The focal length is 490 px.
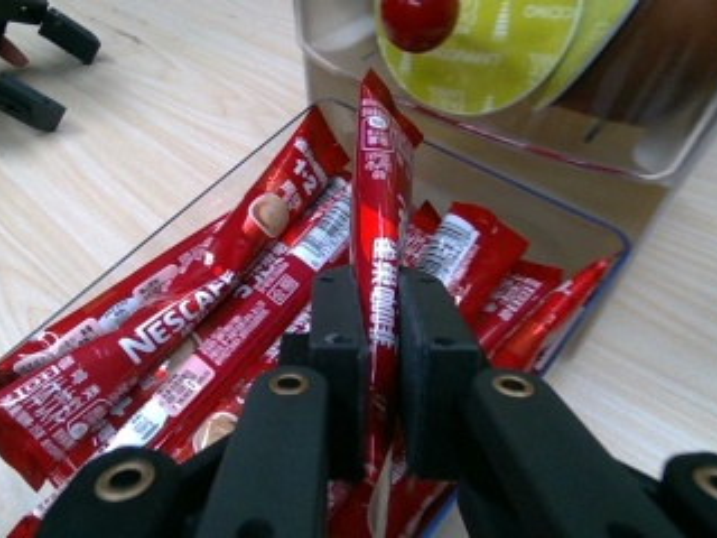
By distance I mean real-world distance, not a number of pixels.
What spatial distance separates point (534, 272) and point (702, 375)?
0.11 metres

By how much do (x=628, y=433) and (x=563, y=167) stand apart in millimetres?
114

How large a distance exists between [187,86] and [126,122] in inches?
2.22

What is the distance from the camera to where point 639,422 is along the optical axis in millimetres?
191

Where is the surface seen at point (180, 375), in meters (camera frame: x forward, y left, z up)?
(0.135, 0.051, -0.030)

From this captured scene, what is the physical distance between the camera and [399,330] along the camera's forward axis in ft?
0.29

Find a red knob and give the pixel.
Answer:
(417, 21)

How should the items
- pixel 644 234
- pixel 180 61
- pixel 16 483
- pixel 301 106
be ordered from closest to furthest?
pixel 644 234
pixel 16 483
pixel 301 106
pixel 180 61

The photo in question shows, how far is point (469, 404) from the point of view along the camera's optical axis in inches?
2.79

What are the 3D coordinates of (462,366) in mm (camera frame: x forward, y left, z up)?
(73, -15, -14)

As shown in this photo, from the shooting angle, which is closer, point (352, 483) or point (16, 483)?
point (352, 483)

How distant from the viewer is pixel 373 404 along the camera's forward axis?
3.23 inches

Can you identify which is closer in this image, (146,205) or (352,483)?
(352,483)

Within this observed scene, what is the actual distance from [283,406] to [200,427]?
0.07 m

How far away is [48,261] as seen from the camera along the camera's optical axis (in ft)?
0.79

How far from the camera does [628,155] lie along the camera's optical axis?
12.2cm

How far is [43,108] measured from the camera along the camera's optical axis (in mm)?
301

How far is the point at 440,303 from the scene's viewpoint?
0.09m

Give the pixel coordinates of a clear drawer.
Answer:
(567, 220)
